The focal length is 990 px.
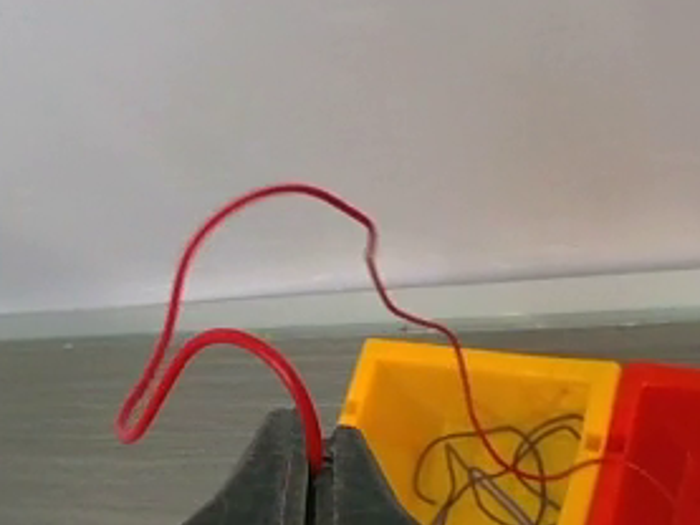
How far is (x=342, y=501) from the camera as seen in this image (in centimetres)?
10.6

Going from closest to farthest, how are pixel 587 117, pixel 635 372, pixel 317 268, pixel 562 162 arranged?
pixel 635 372 < pixel 587 117 < pixel 562 162 < pixel 317 268

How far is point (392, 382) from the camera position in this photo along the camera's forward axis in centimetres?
45.2

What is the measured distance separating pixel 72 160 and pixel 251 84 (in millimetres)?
137

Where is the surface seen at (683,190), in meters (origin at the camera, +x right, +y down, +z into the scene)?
(0.151, -0.032, 0.453)

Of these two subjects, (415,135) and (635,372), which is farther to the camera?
(415,135)

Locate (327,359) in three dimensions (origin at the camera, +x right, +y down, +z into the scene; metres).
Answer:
(-0.013, 0.055, 0.560)

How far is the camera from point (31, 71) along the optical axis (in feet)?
1.52

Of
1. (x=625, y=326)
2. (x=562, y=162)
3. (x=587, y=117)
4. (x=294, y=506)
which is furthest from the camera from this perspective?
(x=625, y=326)

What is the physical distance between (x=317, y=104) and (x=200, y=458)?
23.2 cm

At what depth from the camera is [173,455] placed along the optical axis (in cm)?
58.1

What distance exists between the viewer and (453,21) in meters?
0.38

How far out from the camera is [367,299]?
580 mm

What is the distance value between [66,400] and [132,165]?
0.20 metres

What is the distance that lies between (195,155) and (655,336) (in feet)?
0.80

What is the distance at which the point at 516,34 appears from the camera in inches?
15.11

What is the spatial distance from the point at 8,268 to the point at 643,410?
453 millimetres

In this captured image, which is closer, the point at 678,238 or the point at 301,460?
the point at 301,460

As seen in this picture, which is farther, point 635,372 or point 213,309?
point 213,309

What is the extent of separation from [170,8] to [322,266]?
214 mm

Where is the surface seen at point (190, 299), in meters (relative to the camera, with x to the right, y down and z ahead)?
(-0.105, 0.025, 0.651)

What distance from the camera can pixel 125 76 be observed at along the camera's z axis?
0.46 metres

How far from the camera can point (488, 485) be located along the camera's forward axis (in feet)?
1.53
